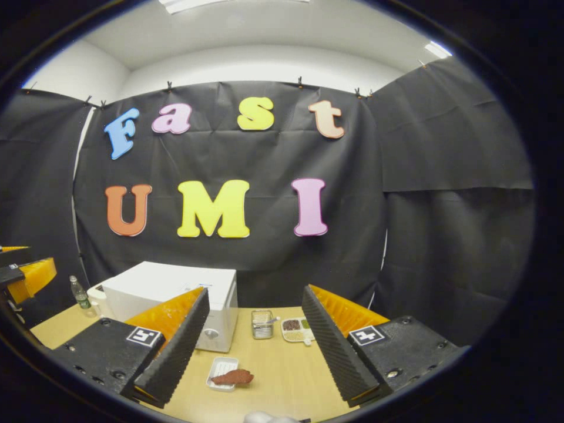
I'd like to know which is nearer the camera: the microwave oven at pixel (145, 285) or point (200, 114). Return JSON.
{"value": "microwave oven at pixel (145, 285)"}
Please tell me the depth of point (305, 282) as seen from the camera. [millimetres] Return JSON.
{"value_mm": 898}
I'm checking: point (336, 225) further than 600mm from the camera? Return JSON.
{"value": true}
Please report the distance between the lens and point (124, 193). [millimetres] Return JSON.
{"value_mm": 740}
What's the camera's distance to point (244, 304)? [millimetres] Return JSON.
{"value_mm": 865}
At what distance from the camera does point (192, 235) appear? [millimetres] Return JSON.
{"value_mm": 846}
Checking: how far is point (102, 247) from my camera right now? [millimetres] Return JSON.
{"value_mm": 689}
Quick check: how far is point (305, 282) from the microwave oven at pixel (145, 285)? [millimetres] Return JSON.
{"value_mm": 736}
